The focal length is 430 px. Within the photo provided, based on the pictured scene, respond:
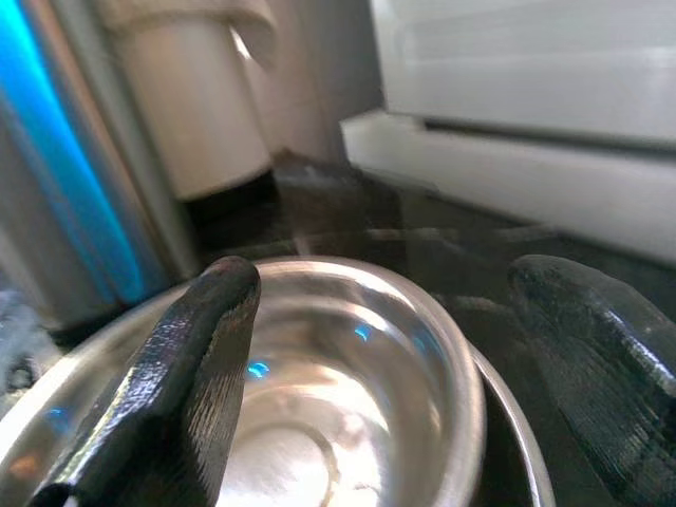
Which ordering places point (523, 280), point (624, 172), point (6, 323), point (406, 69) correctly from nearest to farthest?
point (523, 280) < point (624, 172) < point (6, 323) < point (406, 69)

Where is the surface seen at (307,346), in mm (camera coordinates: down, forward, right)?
(43, 183, -13)

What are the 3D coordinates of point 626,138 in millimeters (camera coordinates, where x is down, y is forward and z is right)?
(-66, 253, 175)

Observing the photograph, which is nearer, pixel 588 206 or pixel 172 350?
pixel 172 350

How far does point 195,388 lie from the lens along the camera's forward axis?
2.44 inches

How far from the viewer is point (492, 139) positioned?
0.345 metres

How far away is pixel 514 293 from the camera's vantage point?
0.098m

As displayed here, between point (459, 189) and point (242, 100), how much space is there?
0.721ft

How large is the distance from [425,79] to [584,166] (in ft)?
0.538

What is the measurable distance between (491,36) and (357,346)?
25.8 cm

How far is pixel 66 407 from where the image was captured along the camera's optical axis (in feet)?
0.506

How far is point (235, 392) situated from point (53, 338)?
10.04 inches

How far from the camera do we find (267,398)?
0.581ft

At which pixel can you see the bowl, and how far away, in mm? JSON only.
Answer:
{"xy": [316, 421], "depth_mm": 166}

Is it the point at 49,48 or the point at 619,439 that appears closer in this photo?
the point at 619,439

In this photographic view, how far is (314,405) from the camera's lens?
0.170 metres

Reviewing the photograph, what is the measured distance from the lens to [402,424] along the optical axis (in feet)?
0.485

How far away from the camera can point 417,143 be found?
420 mm
